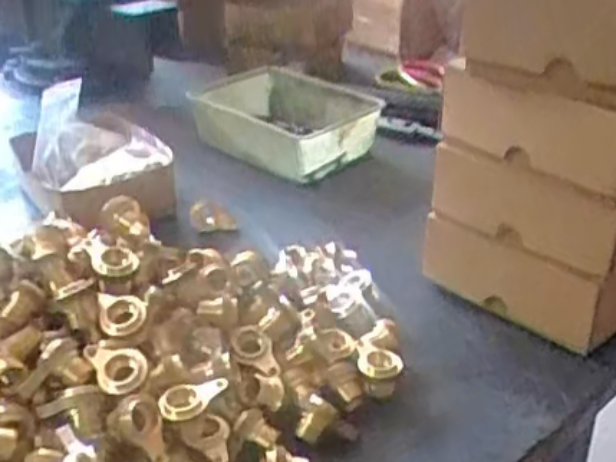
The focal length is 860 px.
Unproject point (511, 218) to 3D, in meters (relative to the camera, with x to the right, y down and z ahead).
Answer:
(0.161, -0.010, 0.684)

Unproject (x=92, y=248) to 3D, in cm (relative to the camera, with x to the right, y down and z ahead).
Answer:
(-15.7, 1.3, 62.7)

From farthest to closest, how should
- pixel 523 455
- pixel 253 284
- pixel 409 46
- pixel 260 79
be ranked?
pixel 409 46, pixel 260 79, pixel 253 284, pixel 523 455

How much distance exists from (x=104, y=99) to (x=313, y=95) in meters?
0.295

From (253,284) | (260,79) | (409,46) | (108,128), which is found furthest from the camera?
(409,46)

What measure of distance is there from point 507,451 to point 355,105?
56.3cm

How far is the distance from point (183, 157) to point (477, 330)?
0.397 m

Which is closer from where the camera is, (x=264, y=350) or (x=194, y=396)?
(x=194, y=396)

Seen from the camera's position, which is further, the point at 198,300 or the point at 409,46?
the point at 409,46

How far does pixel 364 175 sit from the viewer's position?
0.997 m

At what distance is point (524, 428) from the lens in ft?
1.989

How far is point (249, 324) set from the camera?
25.24 inches

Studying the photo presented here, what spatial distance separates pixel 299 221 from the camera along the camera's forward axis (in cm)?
93.2

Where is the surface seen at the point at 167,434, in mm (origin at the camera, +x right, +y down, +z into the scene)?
(-89, 128, 543)

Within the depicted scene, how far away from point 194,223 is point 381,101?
0.304 m

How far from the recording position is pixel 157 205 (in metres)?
0.911

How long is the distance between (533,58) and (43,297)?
371 mm

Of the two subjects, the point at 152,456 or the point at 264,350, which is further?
the point at 264,350

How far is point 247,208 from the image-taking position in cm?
91.5

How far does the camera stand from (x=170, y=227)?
2.872 ft

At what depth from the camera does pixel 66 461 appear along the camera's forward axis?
491mm

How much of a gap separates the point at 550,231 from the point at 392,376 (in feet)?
0.546

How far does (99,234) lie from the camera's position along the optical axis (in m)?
0.630
